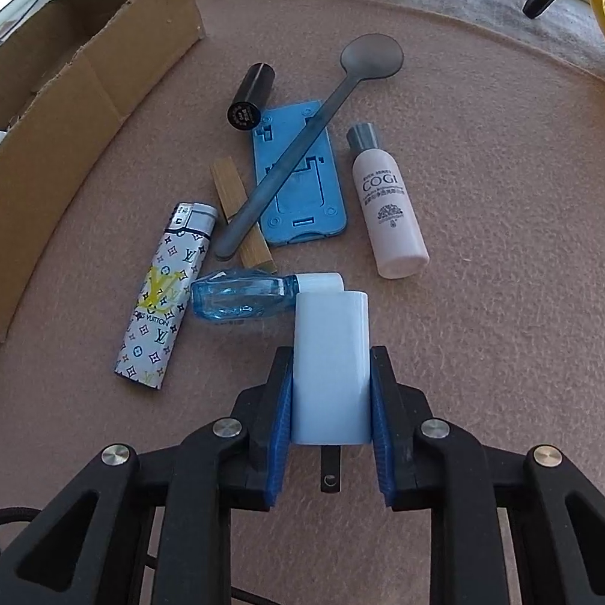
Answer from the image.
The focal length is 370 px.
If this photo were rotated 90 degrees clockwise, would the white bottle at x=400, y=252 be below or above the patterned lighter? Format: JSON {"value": "below"}
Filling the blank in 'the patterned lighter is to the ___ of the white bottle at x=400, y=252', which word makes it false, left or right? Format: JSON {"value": "right"}
